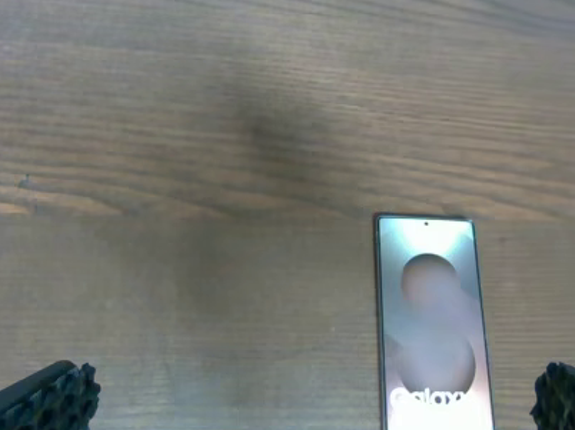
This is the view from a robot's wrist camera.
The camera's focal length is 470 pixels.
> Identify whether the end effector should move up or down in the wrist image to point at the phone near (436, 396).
down
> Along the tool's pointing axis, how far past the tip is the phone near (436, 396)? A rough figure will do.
16 cm
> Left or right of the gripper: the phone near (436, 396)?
right
